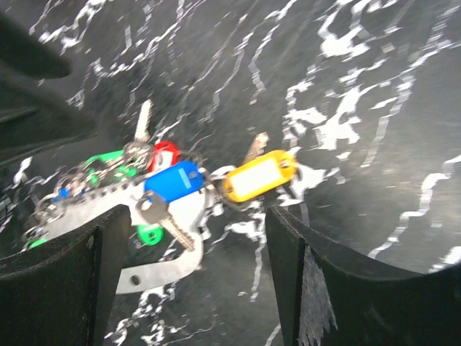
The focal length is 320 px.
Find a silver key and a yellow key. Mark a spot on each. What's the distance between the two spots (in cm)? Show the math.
Silver key: pixel (155, 214), depth ≈ 22.6 cm
Yellow key: pixel (269, 171), depth ≈ 20.3 cm
Offset in the image plane ≈ 8.3 cm
Depth offset = 22.6 - 20.3 = 2.3 cm
Straight-line distance = √(offset in the image plane² + depth offset²) = √(8.3² + 2.3²) = 8.6 cm
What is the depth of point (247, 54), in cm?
21.3
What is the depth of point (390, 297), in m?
0.049
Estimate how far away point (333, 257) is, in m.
0.081
